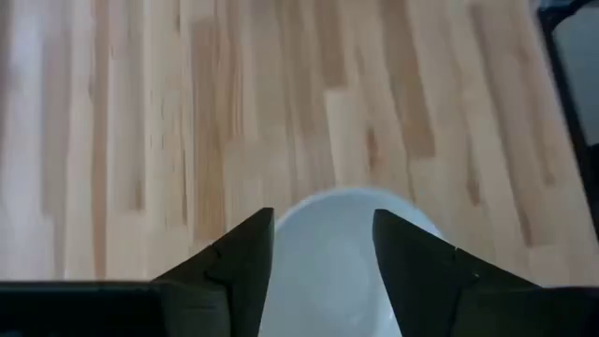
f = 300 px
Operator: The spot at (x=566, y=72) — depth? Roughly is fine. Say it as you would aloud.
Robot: forty-one centimetres
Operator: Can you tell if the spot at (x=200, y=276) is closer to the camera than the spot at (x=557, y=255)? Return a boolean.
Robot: true
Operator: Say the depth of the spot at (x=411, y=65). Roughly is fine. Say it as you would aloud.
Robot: forty centimetres
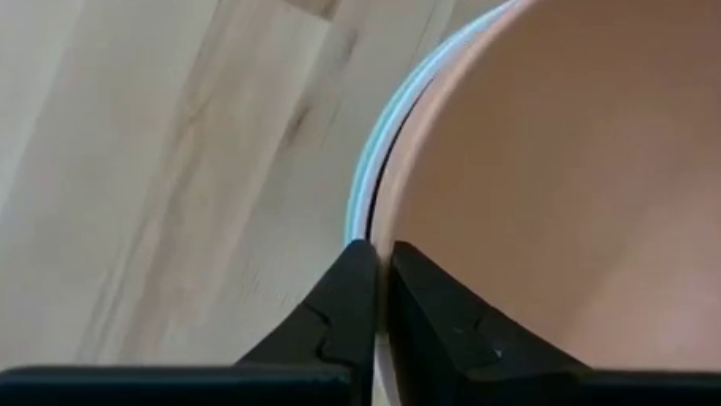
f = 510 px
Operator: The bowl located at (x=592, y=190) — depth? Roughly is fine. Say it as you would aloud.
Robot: fourteen centimetres
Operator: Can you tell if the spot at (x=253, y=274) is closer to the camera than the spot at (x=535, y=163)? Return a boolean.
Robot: false
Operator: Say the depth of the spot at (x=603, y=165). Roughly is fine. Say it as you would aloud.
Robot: fourteen centimetres
